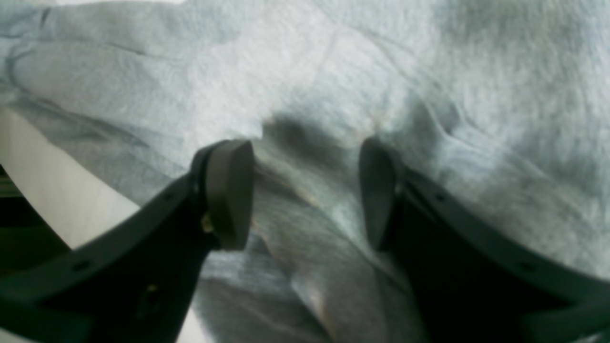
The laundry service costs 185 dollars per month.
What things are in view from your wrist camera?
I can see a grey piece of fabric, two dark gripper fingers and part of a pale surface.
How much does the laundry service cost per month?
The laundry service costs 185 dollars per month.
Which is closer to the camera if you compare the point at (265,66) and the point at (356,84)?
point at (356,84)
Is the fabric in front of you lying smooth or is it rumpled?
The fabric is rumpled, with creases and folds across it.
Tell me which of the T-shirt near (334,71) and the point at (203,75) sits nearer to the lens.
T-shirt near (334,71)
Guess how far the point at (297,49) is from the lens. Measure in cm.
14.4
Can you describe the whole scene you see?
A heathered grey cloth fills most of the view, bunched into folds on a pale surface. Two dark, blurry gripper fingers reach in from the bottom, close to the cloth. A dark area shows at the left edge.
